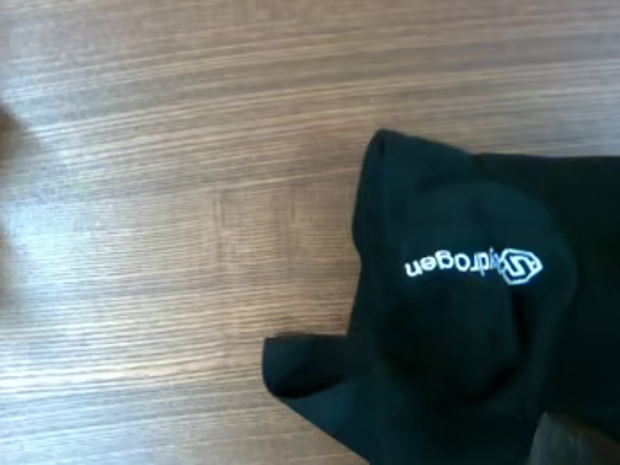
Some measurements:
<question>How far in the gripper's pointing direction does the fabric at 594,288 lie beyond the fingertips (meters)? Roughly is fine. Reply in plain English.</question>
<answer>The along-axis distance from the fingertips to the fabric at 594,288 works out to 0.17 meters.</answer>
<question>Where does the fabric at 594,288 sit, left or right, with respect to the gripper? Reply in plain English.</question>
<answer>Horizontally, the fabric at 594,288 is offset from the gripper to the right.</answer>
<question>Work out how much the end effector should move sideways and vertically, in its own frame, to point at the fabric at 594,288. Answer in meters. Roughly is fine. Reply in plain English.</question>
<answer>To line the gripper up with the fabric at 594,288 in its own frame, it should move 0.17 meters right and 0.07 meters down.</answer>
